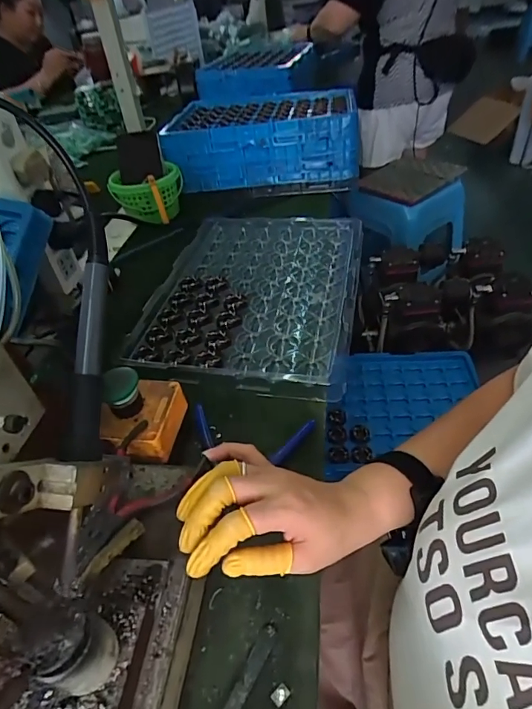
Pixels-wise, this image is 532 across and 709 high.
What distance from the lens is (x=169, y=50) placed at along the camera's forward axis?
189.7cm

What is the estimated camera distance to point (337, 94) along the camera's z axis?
924 mm

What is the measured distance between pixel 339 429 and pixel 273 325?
28.8 cm

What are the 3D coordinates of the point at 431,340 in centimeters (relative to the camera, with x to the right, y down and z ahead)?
(38.9, -3.4, 102.7)

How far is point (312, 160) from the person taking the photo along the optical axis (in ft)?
2.597

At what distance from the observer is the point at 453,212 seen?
1.430m

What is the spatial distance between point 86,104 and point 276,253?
1.071 m

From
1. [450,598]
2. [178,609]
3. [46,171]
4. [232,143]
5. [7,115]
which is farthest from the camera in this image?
[232,143]

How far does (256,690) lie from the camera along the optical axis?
0.289 meters

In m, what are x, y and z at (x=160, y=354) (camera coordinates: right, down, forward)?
(-0.126, 0.000, 0.523)

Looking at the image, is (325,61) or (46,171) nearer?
(46,171)

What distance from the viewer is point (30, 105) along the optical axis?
1621 millimetres

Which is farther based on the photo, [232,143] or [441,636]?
[232,143]

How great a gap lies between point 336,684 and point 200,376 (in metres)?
0.372

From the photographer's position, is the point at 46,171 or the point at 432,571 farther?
the point at 46,171

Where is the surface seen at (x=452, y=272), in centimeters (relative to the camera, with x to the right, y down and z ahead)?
(44.6, -19.7, 104.5)

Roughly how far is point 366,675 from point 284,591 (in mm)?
184

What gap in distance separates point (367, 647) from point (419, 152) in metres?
1.622

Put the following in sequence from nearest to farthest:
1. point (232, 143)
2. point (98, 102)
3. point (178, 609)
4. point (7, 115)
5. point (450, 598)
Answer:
point (450, 598) < point (178, 609) < point (7, 115) < point (232, 143) < point (98, 102)

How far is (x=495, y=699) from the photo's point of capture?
8.13 inches

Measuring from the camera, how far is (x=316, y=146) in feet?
2.554

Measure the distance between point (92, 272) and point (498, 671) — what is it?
0.290m

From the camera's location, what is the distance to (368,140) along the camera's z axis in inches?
61.78
